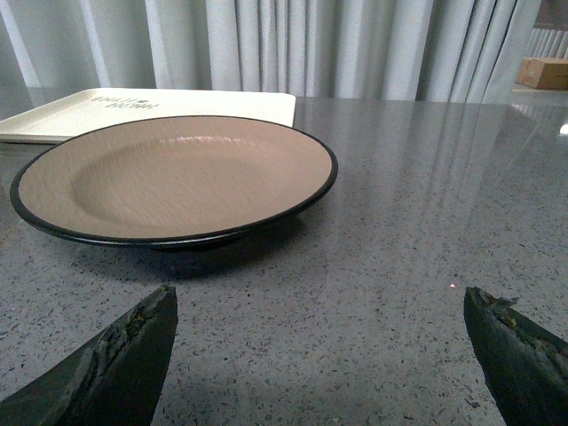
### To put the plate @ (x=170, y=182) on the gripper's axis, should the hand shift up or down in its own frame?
Move the gripper down.

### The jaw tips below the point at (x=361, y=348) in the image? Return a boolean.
False.

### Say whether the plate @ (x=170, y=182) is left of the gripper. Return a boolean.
True

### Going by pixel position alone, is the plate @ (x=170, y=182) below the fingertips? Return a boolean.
False.

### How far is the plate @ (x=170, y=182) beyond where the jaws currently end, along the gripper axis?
It's 18.9 centimeters.

